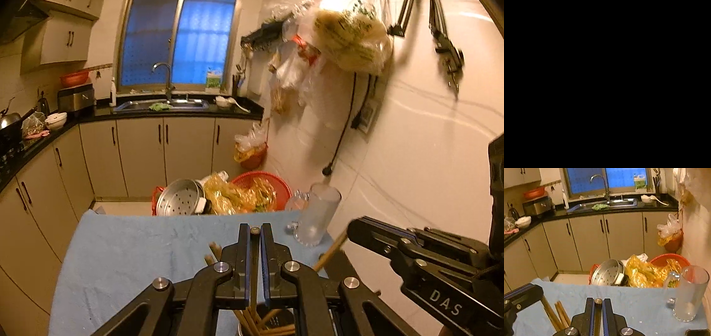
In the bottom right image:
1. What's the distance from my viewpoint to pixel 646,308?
about 0.43 meters
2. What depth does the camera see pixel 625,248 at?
about 1.52 meters
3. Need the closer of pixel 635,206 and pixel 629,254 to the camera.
pixel 635,206
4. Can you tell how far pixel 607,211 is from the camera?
about 1.36 meters
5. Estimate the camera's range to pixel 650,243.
about 1.43 meters
